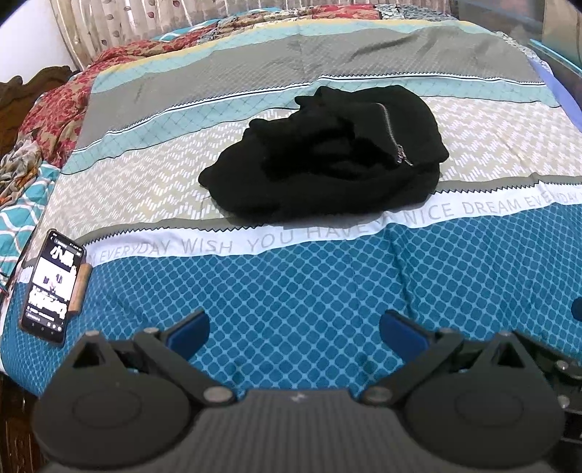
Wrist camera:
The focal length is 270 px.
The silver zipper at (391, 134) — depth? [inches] 11.5
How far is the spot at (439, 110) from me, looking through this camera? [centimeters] 38.5
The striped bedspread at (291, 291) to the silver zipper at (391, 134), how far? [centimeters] 21.9
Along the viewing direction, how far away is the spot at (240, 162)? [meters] 0.295
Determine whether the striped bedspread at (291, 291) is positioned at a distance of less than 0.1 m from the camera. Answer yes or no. No
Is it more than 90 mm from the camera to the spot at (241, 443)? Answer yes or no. No
